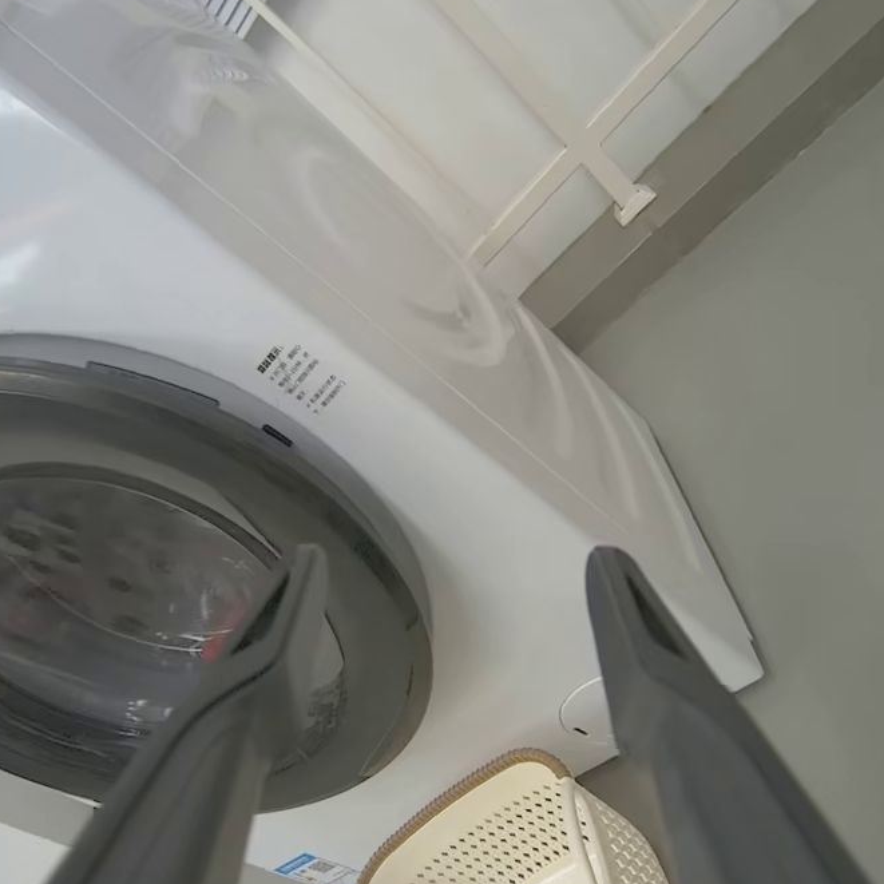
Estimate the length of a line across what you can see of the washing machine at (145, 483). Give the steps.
True size ≈ 65.8 cm
Edge pixels: (16, 774), (311, 110)
Apparent size = √((311 - 16)² + (774 - 110)²) = 727 px
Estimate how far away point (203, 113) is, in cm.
44.5
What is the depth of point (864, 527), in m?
0.59
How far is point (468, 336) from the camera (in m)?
0.56
